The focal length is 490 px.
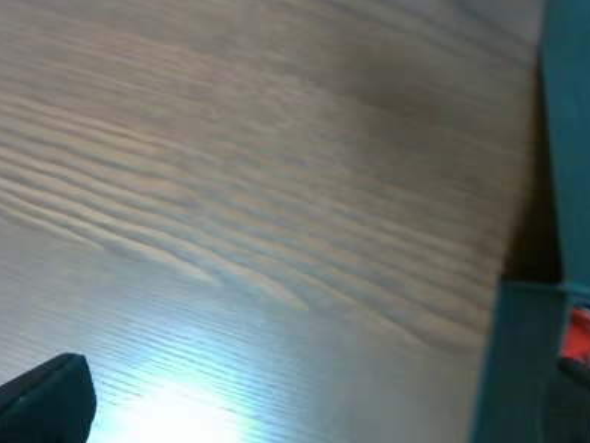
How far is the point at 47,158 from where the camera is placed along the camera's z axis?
32.3cm

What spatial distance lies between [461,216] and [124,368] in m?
0.237

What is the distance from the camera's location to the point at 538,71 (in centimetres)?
32.2

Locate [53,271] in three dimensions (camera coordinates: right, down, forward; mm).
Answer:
(-154, 32, 318)

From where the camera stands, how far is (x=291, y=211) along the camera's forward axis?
0.318m

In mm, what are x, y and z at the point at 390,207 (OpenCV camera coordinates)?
(63, -9, 318)

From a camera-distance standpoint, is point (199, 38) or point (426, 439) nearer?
point (426, 439)

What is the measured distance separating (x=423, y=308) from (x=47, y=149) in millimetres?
266

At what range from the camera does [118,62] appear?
0.327 metres

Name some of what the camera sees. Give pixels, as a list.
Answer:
- box wall [512, 374]

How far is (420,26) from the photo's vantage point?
1.070ft

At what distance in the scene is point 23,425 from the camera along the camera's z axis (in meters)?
0.077

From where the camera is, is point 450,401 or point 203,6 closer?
point 450,401

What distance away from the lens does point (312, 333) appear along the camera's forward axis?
313 mm

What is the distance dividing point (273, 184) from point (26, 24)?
199 mm

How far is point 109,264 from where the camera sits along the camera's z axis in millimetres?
318

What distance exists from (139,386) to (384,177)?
0.205 meters

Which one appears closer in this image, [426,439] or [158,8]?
[426,439]
